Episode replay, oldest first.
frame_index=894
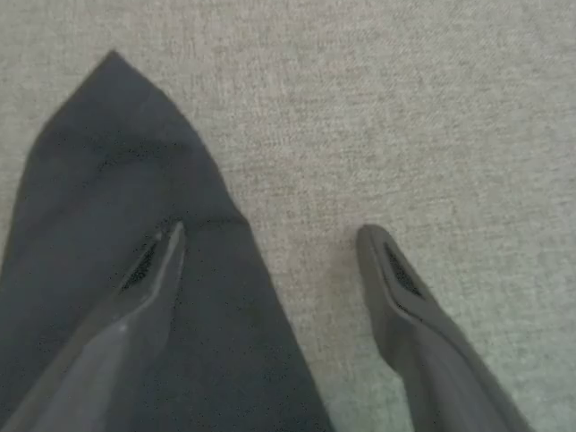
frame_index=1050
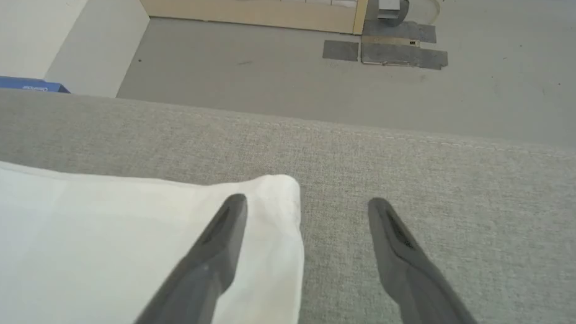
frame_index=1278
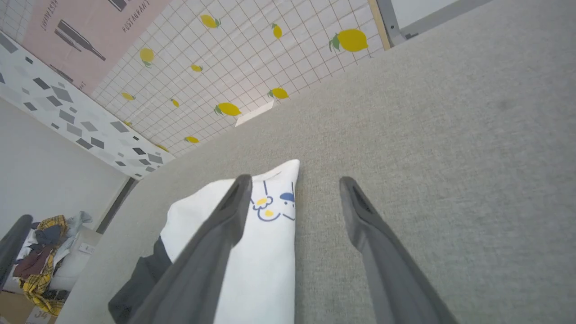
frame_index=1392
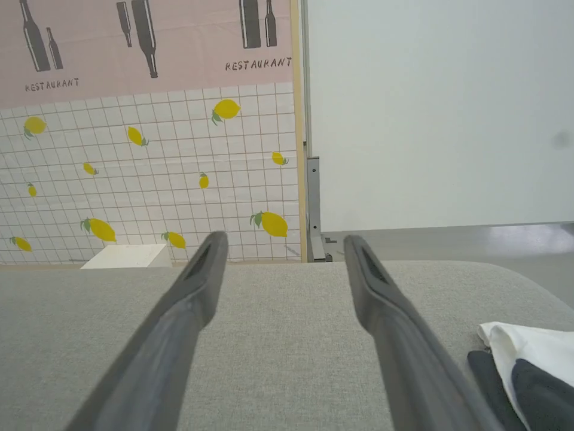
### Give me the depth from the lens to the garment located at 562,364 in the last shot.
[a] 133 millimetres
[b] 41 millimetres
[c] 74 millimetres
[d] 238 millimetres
d

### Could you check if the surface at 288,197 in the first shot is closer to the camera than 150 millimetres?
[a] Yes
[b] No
a

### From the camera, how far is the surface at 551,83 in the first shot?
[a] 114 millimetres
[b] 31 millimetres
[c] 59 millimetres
a

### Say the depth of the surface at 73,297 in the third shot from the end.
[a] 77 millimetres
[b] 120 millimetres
b

